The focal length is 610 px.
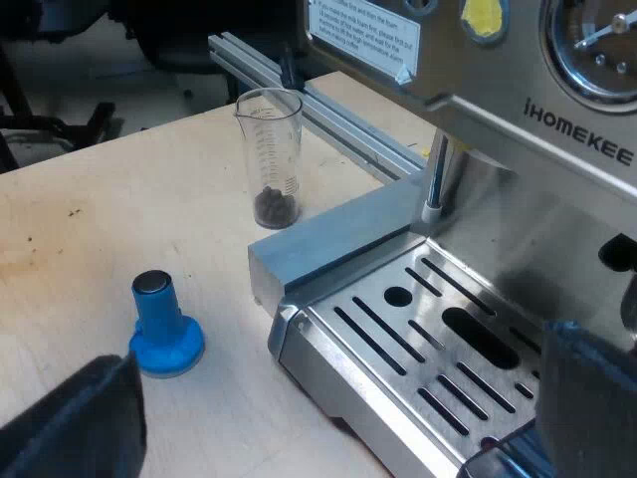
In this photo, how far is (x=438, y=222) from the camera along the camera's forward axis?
16.87 inches

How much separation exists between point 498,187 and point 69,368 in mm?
313

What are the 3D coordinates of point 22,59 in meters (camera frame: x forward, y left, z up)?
(2.474, 1.231, 0.770)

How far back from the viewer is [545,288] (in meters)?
0.376

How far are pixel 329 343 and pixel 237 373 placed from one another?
86 millimetres

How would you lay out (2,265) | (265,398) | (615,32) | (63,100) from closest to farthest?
(615,32) < (265,398) < (2,265) < (63,100)

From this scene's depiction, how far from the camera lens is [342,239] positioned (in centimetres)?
45.5

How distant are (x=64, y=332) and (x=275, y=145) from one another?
21.1cm

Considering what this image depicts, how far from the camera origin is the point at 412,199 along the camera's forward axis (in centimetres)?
49.2

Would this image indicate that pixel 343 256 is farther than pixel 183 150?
No

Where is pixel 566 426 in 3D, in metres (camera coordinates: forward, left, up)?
(0.099, -0.039, -0.029)

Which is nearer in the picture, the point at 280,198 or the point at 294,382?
the point at 294,382

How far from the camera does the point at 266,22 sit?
4.878 feet

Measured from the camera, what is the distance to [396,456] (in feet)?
1.110

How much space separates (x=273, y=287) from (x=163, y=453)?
13.0cm

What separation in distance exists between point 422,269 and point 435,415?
0.383ft

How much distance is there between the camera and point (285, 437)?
0.387 m

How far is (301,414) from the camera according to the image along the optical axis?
40.0 cm

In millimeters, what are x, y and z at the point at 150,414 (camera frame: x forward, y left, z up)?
(399, 115, -108)

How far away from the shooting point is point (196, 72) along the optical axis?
137.4 cm

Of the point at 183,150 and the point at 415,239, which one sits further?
the point at 183,150

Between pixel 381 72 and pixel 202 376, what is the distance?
26.2cm

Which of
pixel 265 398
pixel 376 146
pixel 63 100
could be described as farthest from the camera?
pixel 63 100
